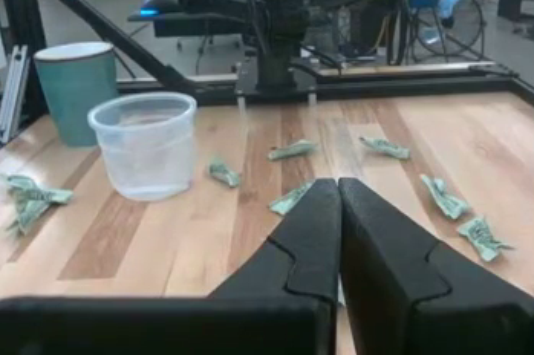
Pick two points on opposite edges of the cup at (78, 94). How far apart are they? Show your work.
Physical span: about 13.2 cm
Endpoints: (72, 43), (86, 146)
Apparent span = sqrt((86 - 72)^2 + (146 - 43)^2) = 104 px
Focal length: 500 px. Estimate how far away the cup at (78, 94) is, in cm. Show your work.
Distance from the camera = focal length * physical span / apparent span = 500 * 13.2 / 104 = 63.5 cm
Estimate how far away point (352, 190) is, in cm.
9.9
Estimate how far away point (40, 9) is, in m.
0.727
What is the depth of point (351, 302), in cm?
8.9
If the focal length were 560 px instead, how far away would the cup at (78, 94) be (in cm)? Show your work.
Distance from the camera = focal length * physical span / apparent span = 560 * 13.2 / 104 = 71.1 cm
